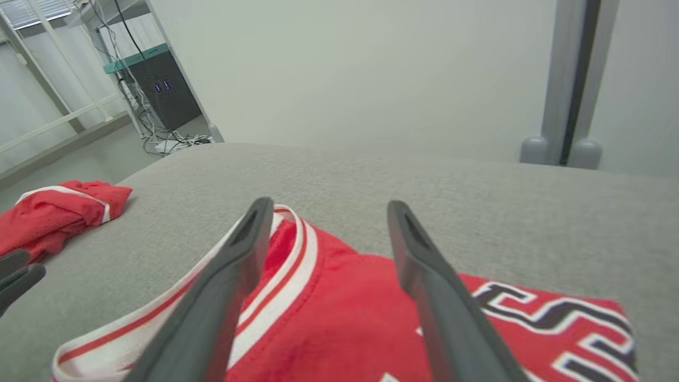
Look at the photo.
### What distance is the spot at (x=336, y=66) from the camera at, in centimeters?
Roughly 62.4 centimeters.

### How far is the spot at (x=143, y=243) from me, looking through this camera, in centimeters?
Roughly 29.5 centimeters.

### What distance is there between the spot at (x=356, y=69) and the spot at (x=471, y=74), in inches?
Roughly 8.8 inches.

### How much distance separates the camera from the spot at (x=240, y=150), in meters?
Roughly 0.493 meters.

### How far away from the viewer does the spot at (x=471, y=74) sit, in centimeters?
Roughly 49.0 centimeters.

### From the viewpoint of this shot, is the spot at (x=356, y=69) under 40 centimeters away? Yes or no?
No.

